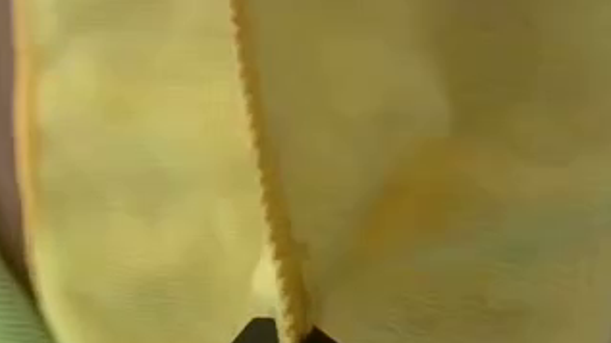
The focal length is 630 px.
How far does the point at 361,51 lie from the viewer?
5.89 inches

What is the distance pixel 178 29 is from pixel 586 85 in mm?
95

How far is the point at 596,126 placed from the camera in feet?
0.502

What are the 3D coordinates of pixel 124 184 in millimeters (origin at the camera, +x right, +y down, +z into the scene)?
(-46, 3, 156)

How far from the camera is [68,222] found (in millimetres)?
159

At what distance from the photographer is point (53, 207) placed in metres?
0.160

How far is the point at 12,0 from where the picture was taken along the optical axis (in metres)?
0.163

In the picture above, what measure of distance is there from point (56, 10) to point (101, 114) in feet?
0.091

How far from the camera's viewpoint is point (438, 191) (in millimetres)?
151

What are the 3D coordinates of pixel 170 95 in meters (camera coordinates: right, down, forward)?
(-0.033, -0.018, 0.152)

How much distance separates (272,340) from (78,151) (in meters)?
0.090

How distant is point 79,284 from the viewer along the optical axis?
16.0 cm

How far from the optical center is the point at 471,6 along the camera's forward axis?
0.151m

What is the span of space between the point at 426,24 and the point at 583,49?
0.035 meters

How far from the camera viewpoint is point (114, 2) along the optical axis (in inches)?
5.99

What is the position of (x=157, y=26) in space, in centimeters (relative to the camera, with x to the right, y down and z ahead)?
(-3.6, -3.5, 15.1)
